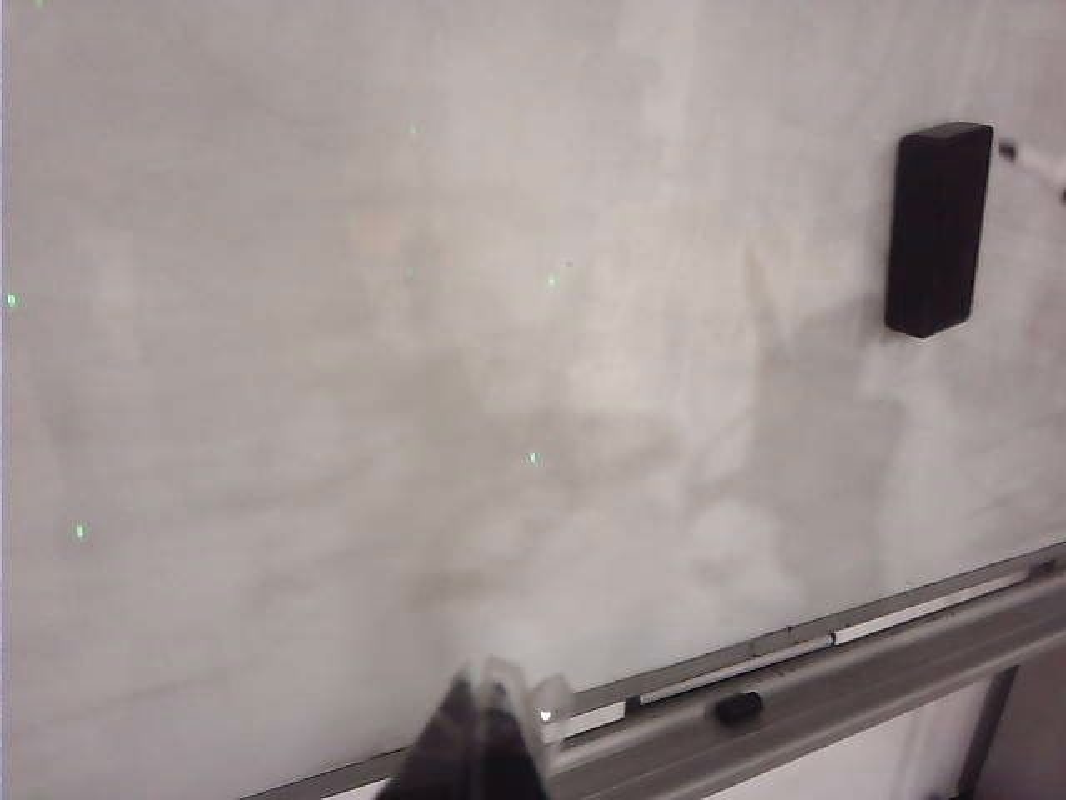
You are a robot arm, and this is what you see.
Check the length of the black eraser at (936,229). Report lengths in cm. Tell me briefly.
I'd put the black eraser at (936,229) at 13 centimeters.
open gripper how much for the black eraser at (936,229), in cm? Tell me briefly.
6 centimeters, roughly.
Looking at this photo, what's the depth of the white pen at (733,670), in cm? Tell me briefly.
Close to 57 centimeters.
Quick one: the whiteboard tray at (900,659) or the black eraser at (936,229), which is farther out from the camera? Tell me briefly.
The whiteboard tray is further away.
